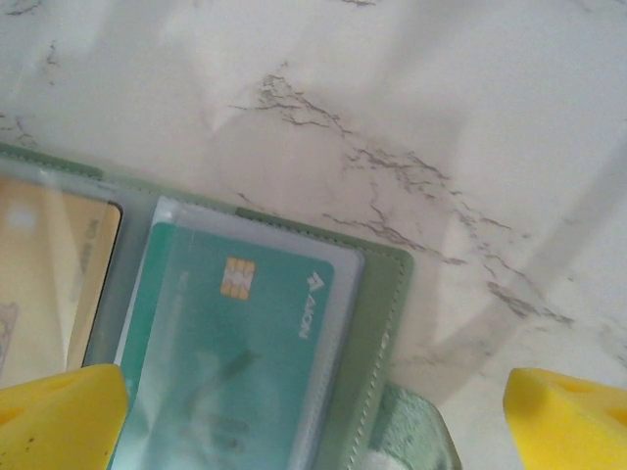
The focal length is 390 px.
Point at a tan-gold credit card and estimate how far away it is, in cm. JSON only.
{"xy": [57, 234], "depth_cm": 12.2}
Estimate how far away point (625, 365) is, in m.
0.122
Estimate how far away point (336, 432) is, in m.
0.118
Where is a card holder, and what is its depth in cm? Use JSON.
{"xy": [362, 362], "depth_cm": 11.9}
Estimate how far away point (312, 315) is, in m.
0.113
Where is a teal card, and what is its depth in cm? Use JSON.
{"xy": [218, 359], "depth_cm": 11.2}
